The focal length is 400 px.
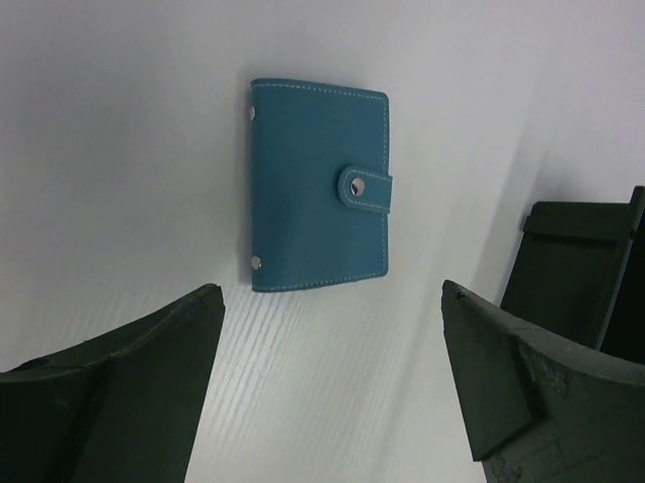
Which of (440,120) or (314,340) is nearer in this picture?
(314,340)

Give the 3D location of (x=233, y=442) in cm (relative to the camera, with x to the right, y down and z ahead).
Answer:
(-5.1, 10.8, 21.0)

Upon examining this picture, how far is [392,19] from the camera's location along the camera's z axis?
0.236 metres

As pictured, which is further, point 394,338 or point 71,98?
point 394,338

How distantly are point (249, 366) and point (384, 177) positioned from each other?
12.7 centimetres

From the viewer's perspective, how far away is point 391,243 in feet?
0.831

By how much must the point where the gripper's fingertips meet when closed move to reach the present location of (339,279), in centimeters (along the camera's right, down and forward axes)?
(0.5, 0.1, 6.5)

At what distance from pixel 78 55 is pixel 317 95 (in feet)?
0.339

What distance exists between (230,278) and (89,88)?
103mm

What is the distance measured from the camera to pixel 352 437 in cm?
25.3

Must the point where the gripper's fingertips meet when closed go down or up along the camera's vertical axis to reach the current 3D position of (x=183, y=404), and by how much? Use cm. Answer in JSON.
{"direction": "down", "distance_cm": 2.7}

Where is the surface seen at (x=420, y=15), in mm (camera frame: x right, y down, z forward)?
(59, -144, 247)

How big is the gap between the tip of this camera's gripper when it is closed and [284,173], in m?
0.070

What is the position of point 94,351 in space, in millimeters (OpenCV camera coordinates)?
(-50, 23, 83)

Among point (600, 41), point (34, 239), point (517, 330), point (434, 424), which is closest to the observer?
point (517, 330)

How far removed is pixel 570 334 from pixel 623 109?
27.7 centimetres

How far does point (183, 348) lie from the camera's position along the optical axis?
110 mm

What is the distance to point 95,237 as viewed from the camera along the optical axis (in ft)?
0.549

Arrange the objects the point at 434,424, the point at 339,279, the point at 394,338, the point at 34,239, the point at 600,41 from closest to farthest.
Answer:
the point at 34,239 → the point at 339,279 → the point at 394,338 → the point at 434,424 → the point at 600,41

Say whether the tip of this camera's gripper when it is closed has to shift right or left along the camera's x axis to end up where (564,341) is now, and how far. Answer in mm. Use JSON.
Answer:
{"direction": "right", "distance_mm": 54}

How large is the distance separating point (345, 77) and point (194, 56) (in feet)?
0.275

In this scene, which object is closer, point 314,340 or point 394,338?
point 314,340

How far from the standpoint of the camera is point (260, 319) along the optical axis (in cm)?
21.2

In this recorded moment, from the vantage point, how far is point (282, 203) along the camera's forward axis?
19.2cm

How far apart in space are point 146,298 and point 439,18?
0.245 metres

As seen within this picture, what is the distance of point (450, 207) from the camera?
27.9 centimetres

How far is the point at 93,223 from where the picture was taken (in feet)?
0.546
